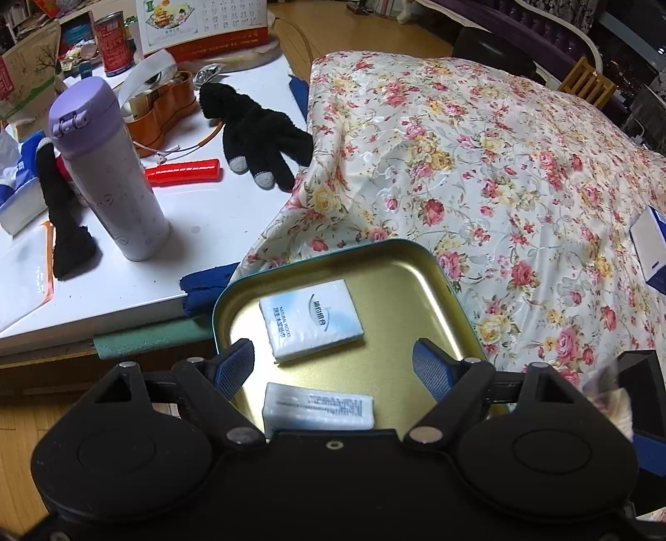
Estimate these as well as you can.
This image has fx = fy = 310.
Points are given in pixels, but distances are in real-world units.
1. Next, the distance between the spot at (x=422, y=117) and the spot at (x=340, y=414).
approx. 30.6 cm
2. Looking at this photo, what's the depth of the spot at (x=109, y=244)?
approx. 27.6 cm
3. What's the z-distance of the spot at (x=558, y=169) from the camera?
approx. 28.4 cm
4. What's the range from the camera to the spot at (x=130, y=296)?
approx. 25.5 cm
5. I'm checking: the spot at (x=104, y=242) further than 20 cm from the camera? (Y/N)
Y
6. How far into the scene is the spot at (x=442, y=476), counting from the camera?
approx. 4.8 cm
